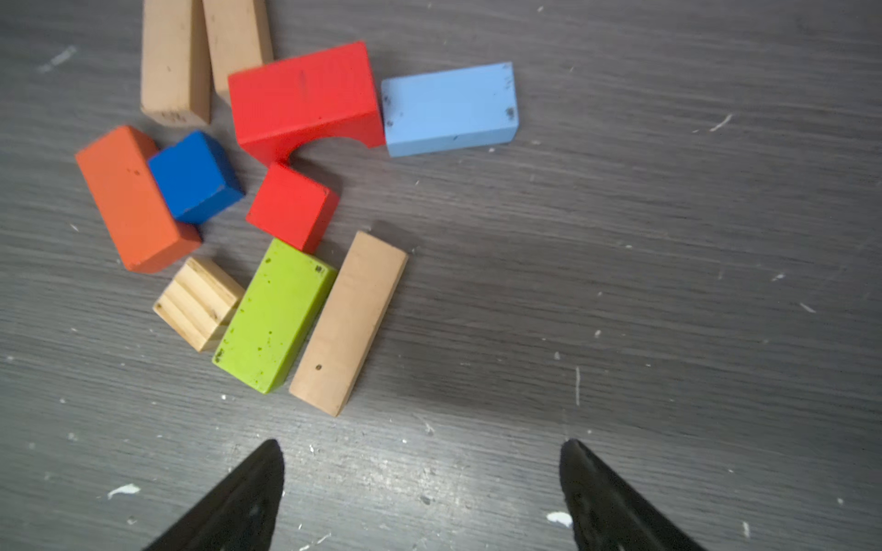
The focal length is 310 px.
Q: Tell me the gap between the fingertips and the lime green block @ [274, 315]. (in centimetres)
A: 8.6 centimetres.
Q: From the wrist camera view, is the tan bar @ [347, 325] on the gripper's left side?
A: Yes.
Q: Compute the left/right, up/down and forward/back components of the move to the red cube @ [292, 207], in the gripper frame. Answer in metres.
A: Left 0.058 metres / up 0.051 metres / forward 0.076 metres.
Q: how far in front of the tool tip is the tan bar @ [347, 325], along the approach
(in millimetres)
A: 50 millimetres.
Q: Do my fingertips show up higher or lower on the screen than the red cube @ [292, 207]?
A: Lower.
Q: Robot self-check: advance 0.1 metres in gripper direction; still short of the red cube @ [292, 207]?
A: No.
